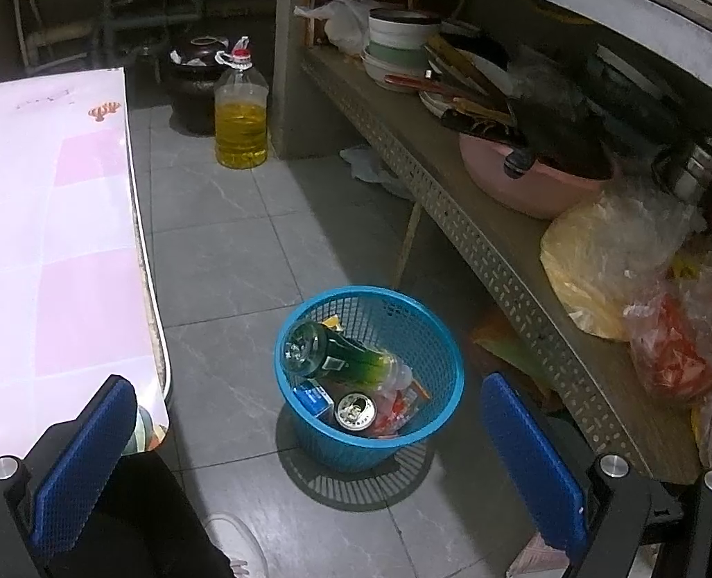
hey which is further back, pixel (x=572, y=179) or pixel (x=432, y=335)
Format: JSON

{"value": "pixel (x=432, y=335)"}

Depth check: is pixel (x=473, y=5) in front of pixel (x=147, y=140) from the camera's point of view? Format: JSON

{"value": true}

Depth check: is pixel (x=605, y=393) in front of pixel (x=638, y=159) from the camera's point of view? Format: JSON

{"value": true}

